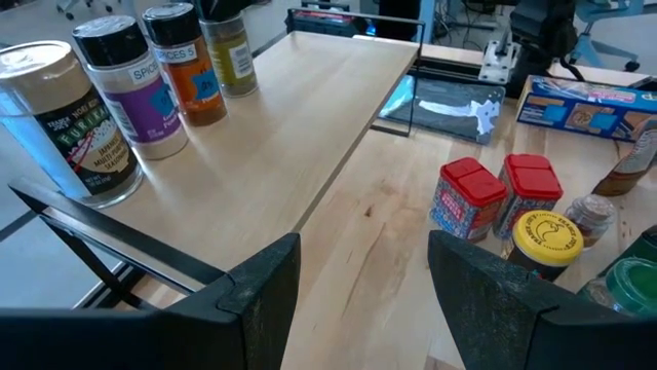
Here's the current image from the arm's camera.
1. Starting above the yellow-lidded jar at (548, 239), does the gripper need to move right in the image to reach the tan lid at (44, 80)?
no
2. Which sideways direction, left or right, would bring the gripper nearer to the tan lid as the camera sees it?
left
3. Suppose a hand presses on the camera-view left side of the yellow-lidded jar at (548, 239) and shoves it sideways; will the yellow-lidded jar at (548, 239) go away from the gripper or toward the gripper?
away from the gripper
